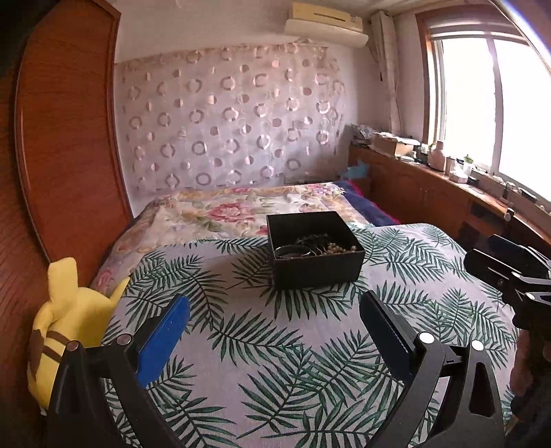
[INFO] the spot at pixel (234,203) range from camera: 1.28 meters
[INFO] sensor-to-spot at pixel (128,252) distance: 0.73 meters
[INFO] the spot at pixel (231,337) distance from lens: 0.23 meters
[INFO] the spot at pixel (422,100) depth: 1.34 meters
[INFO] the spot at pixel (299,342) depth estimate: 0.22 meters
